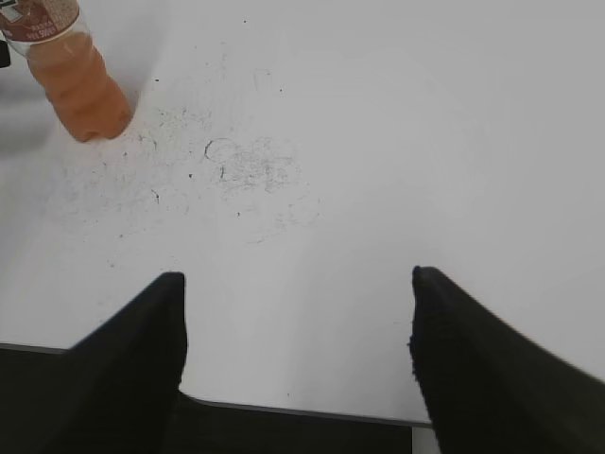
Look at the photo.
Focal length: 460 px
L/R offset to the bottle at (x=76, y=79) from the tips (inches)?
From here, 6.9 inches left.
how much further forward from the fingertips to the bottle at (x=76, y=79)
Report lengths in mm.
Approx. 290 millimeters.
